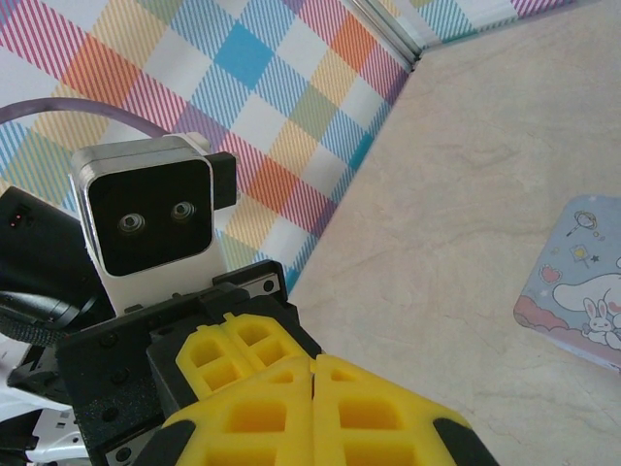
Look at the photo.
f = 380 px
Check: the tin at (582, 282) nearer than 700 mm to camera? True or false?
true
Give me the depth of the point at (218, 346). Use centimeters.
The depth is 12.9 cm.
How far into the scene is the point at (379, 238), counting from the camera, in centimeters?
Roughly 63.2 cm from the viewpoint.
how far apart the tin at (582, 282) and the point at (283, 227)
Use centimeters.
~57.7 cm
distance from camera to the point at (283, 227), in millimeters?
Looks like 810 mm.
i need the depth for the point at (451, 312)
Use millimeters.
467 mm from the camera.
